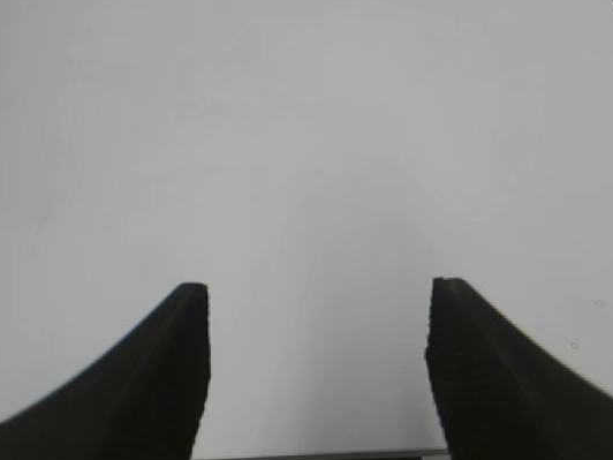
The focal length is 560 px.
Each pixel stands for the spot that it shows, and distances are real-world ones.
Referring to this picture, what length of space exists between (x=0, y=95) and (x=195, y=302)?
48.1 centimetres

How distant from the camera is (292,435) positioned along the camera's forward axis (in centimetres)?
33.7

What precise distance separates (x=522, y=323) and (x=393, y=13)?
13.16 inches

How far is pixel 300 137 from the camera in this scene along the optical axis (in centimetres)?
46.4

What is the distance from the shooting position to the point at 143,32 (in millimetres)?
543

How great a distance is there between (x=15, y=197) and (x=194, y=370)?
0.388 metres

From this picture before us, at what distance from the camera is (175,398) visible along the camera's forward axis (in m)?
0.098

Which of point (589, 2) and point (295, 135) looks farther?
point (589, 2)

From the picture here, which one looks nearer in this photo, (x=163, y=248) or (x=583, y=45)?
(x=163, y=248)

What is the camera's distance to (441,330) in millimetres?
110

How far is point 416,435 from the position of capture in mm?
335

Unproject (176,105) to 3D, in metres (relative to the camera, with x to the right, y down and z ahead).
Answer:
(-0.111, -0.107, 0.487)

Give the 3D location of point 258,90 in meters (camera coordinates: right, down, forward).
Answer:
(-0.042, -0.123, 0.496)

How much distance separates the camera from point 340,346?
0.365m

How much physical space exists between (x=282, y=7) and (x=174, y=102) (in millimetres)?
159

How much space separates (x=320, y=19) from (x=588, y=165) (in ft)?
0.927

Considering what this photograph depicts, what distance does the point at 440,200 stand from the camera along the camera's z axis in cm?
42.5

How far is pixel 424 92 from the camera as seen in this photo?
0.489 metres

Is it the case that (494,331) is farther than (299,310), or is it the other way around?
(299,310)

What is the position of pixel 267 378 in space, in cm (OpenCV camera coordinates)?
(-2.4, 9.2, 35.6)

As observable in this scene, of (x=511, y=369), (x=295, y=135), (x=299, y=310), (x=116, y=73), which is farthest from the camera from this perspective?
(x=116, y=73)

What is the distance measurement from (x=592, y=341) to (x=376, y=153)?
205mm

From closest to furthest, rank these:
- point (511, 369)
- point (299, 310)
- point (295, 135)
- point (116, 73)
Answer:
point (511, 369), point (299, 310), point (295, 135), point (116, 73)
